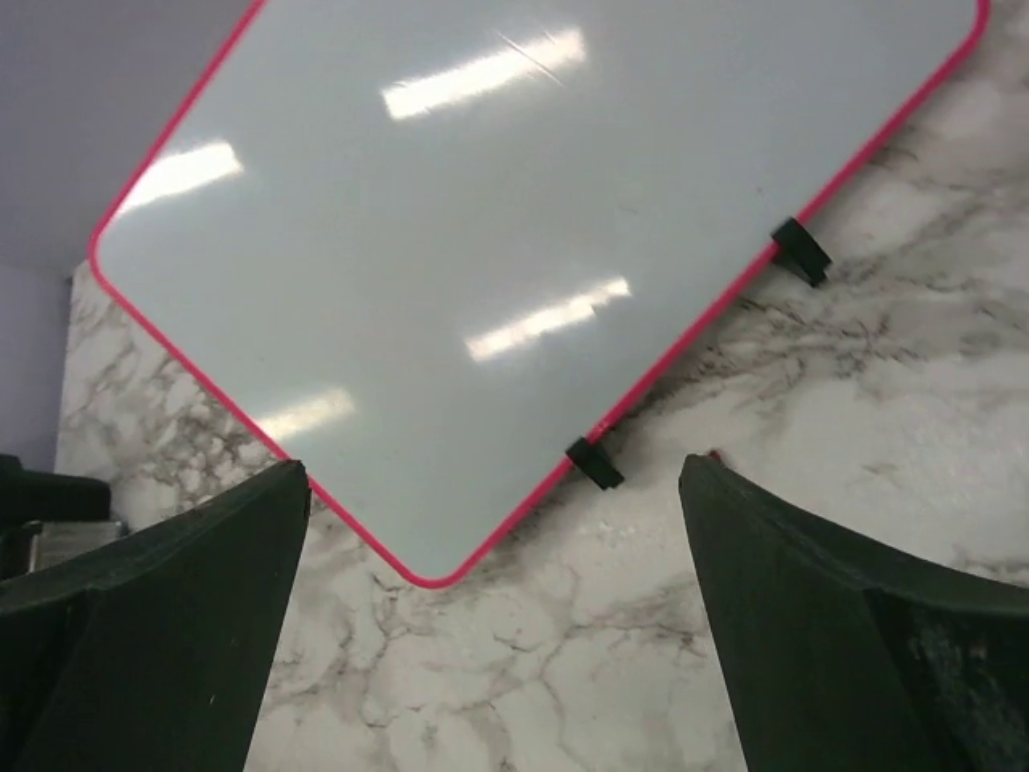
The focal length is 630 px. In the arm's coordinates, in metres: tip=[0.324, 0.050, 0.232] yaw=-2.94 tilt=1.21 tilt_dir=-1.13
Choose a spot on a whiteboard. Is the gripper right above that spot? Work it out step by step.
Whiteboard: at (426, 232)
Spot straight below the gripper: (735, 521)
Gap right in the picture ≈ -0.120 m
Gap up in the picture ≈ 0.155 m
Picture right, in the arm's axes = (cos(yaw), sin(yaw)) = (cos(-2.94), sin(-2.94)) = (-0.980, -0.200)
Picture up, in the arm's axes = (-sin(yaw), cos(yaw)) = (0.200, -0.980)
Move = gap right × picture right + gap up × picture up = -0.120 × (-0.980, -0.200) + 0.155 × (0.200, -0.980) = (0.149, -0.128) m
Target = tip + move = (0.324, 0.050) + (0.149, -0.128) = (0.473, -0.078) m
Length of the move = √(0.149² + (-0.128)²) = 0.196 m
Lined up (within 0.02 m)? 0.196 ≥ 0.02, so no
